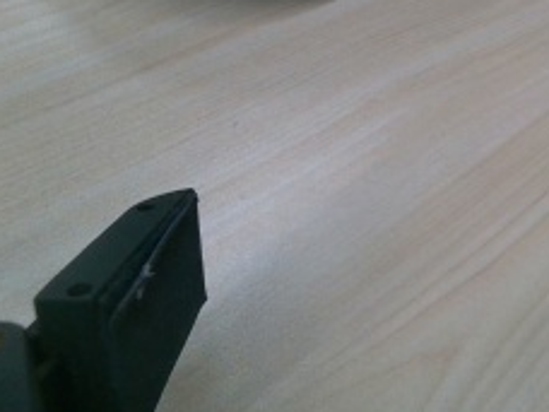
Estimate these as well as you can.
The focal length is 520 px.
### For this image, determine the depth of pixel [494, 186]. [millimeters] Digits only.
167

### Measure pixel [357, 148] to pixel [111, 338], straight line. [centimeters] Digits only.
11.2

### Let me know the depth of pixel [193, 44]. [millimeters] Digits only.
170

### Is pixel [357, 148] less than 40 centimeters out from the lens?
Yes

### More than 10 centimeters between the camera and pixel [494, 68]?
Yes

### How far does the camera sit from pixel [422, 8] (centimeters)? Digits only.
19.7

